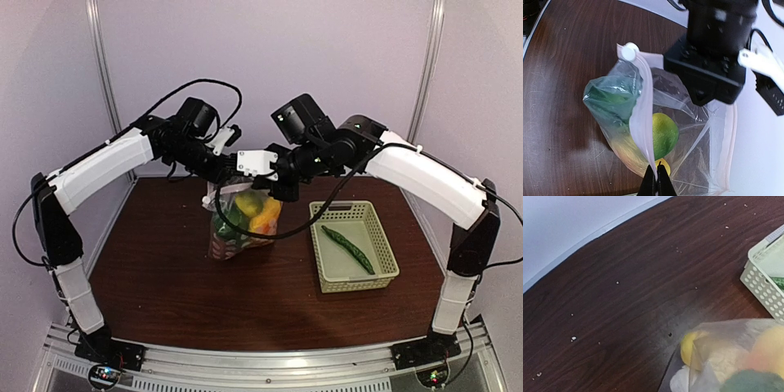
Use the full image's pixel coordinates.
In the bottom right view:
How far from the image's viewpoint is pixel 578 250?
0.441 metres

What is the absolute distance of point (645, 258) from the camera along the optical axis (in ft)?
1.361

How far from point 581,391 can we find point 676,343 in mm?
196

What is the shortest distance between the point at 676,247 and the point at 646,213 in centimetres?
13.0

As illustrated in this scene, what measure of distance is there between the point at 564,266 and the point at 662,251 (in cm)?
22.1

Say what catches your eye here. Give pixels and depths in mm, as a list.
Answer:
- basket [762,281]: 308 mm

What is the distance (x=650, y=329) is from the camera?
0.354 meters

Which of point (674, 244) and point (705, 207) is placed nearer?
point (674, 244)

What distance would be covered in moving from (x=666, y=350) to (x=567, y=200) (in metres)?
0.351

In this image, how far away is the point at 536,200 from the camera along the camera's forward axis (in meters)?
0.309

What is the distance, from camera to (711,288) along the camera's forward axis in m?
0.376

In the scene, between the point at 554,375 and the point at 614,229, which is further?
the point at 614,229

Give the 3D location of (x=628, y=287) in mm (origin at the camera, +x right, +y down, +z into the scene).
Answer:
(-49, -14, 391)

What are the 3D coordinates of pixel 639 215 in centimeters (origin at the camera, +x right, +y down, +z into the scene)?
(-3.6, -19.3, 46.7)

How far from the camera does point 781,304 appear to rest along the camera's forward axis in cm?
29.2

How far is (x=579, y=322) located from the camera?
37.1 cm

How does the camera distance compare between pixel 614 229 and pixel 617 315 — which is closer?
pixel 617 315

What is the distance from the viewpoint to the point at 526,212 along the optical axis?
12.27 inches
